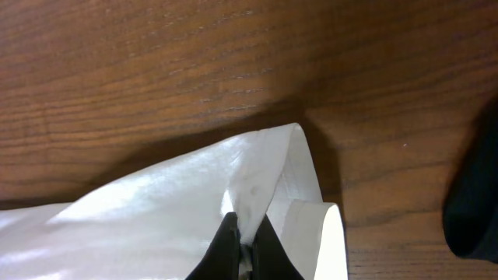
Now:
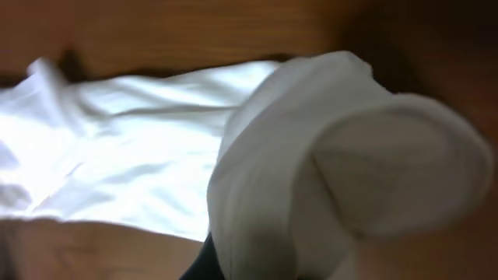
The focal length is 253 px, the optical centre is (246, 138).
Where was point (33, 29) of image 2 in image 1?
out of view
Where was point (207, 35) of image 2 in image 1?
[63, 122]
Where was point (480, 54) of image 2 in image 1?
[331, 96]
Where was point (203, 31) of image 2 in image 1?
[58, 119]
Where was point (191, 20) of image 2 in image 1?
[42, 109]
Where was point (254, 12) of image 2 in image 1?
[101, 91]
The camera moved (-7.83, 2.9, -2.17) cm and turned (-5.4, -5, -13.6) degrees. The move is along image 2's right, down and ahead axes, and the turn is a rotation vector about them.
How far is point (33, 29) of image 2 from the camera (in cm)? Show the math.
Same point in image 1: out of view, so can't triangulate
Estimated depth ≈ 30.0 cm
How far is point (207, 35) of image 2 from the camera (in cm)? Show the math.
Same point in image 1: (63, 122)
Lens distortion: small
Corrected for the turn = (63, 122) rotated by (5.4, 5, 13.6) degrees = (103, 61)
Parallax in x = 103 − 207 = -104 px
Pixels from centre = 103 − 246 = -143 px
Depth = (focal length × move right − pixels from centre × move ahead) ÷ parallax = (253 × (-7.83) − (-143) × (-2.17)) ÷ (-104) = (-1980.99 − 310.31) ÷ (-104) = -2291.3 ÷ (-104) = 22.0 cm
